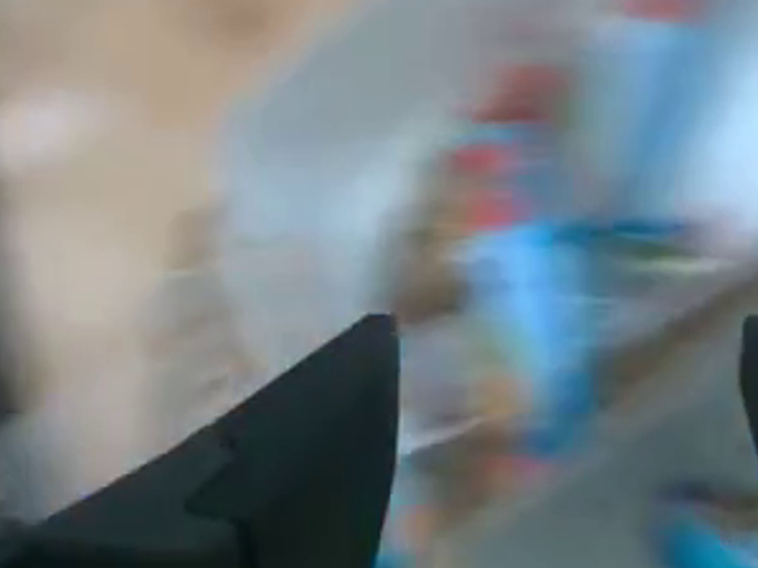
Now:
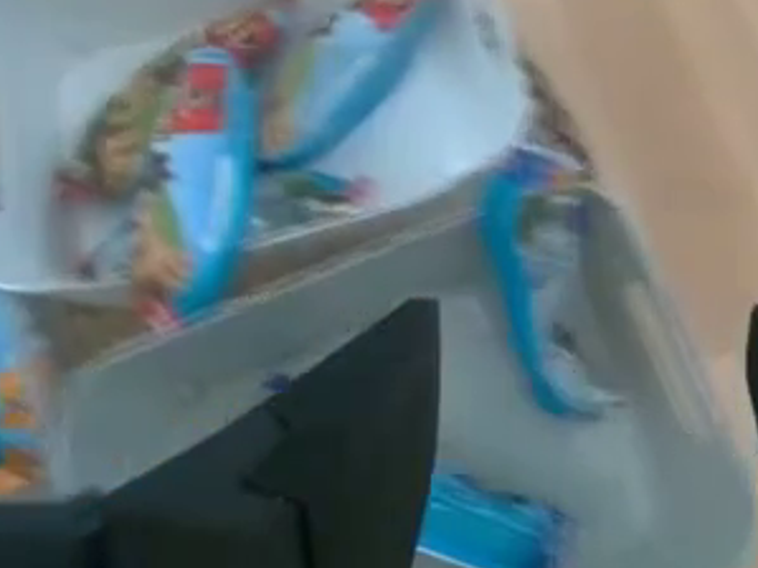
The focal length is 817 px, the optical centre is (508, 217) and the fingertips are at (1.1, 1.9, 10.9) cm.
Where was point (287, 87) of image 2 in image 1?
[582, 131]
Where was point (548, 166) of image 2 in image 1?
out of view
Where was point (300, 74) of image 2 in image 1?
[589, 110]
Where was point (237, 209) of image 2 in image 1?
[567, 308]
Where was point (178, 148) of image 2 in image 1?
[487, 250]
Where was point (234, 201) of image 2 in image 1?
[561, 298]
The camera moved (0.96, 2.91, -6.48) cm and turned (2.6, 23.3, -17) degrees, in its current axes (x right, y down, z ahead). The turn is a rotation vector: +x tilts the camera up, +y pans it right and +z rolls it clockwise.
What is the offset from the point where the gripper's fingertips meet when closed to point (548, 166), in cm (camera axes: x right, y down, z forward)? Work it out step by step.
Same point in image 1: out of view, so can't triangulate
Estimated depth ≈ 26.9 cm
Right of the camera = (x − centre x) × depth ÷ focal length = (548 − 508) × 26.9 ÷ 817 = 1.3 cm
Down from the camera = (y − centre y) × depth ÷ focal length = (166 − 217) × 26.9 ÷ 817 = -1.7 cm
Offset = (right, down, depth) − fingertips = (1.3, -1.7, 26.9) − (1.1, 1.9, 10.9) = (0.2, -3.6, 16.0) cm
Between the fingers? no
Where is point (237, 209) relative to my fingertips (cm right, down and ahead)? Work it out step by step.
Same point in image 1: (567, 308)
Lens distortion: small
Corrected for the turn = (567, 308) rotated by (-2.6, -23.3, 17) degrees = (190, 315)
Parallax in y = 315 − 209 = 106 px
Pixels from centre = 315 − 217 = 98 px
Depth = (focal length × move down − pixels from centre × move ahead) ÷ parallax = (817 × 2.91 − 98 × (-6.48)) ÷ 106 = (2377.47 − (-635.04)) ÷ 106 = 3012.51 ÷ 106 = 28.4 cm
Right of the camera = (x − centre x) × depth ÷ focal length = (237 − 508) × 28.4 ÷ 817 = -9.4 cm
Down from the camera = (y − centre y) × depth ÷ focal length = (209 − 217) × 28.4 ÷ 817 = -0.3 cm
Offset = (right, down, depth) − fingertips = (-9.4, -0.3, 28.4) − (1.1, 1.9, 10.9) = (-10.5, -2.2, 17.5) cm
Between the fingers? no
